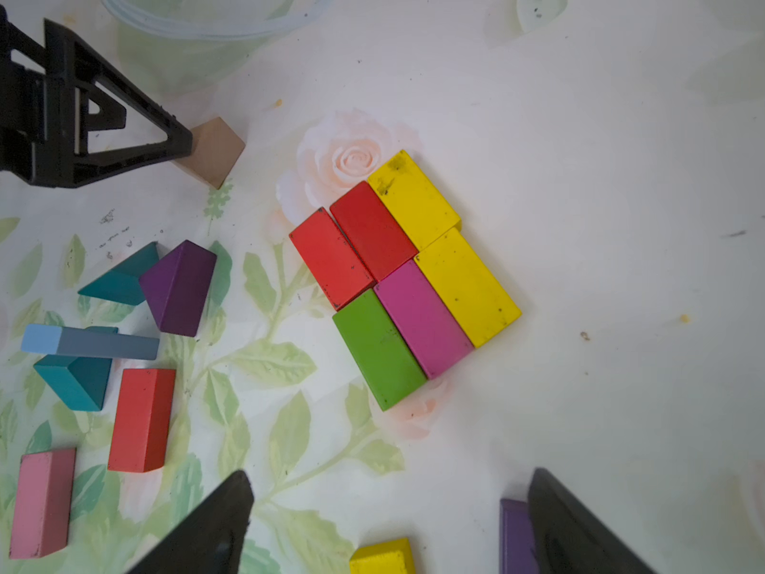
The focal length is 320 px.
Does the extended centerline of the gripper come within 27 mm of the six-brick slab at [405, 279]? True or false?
True.
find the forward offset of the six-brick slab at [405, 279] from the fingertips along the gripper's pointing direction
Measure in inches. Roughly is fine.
Approximately 4 in.
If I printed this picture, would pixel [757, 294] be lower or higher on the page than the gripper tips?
Higher.
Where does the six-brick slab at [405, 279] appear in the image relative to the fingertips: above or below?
Above.
